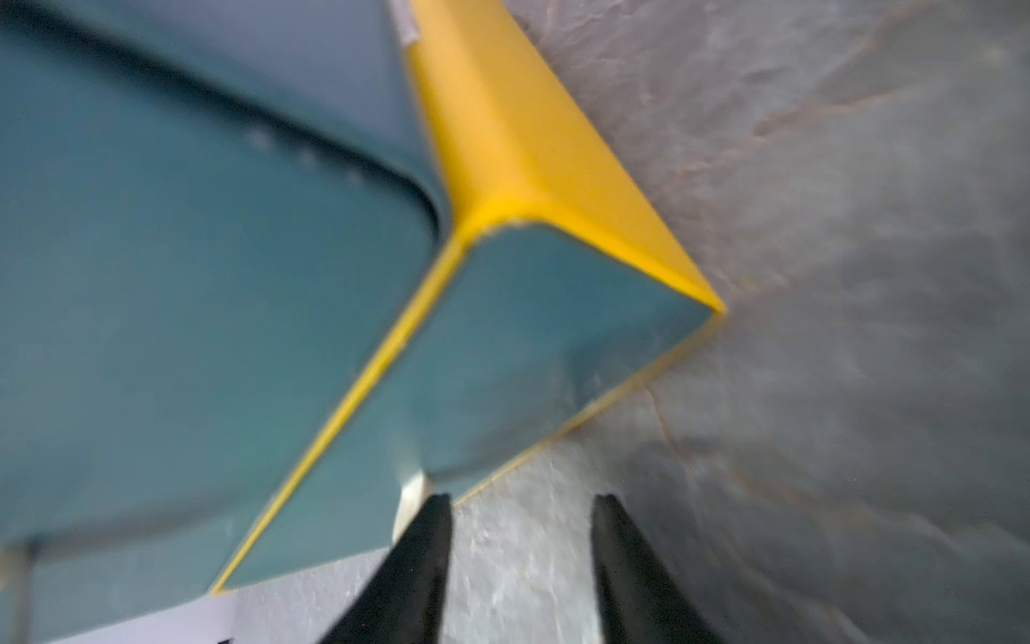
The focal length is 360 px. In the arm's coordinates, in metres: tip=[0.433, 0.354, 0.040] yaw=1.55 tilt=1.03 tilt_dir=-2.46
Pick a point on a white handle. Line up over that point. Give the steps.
White handle: at (411, 495)
Where the gripper would land: (576, 505)
Error right in the image: about -0.025 m
Error up in the image: about 0.004 m
Image right, in the arm's axes = (cos(yaw), sin(yaw)) = (cos(1.55), sin(1.55)) = (0.021, 1.000)
Image up, in the arm's axes = (-sin(yaw), cos(yaw)) = (-1.000, 0.021)
Move = error right * image right + error up * image up = -0.025 * (0.021, 1.000) + 0.004 * (-1.000, 0.021) = (-0.005, -0.025) m
Target = tip + move = (0.433, 0.354) + (-0.005, -0.025) = (0.428, 0.329) m
Distance to move = sqrt((-0.005)^2 + (-0.025)^2) = 0.025 m
Lined up before moving (within 0.02 m)? 0.025 >= 0.02, so no
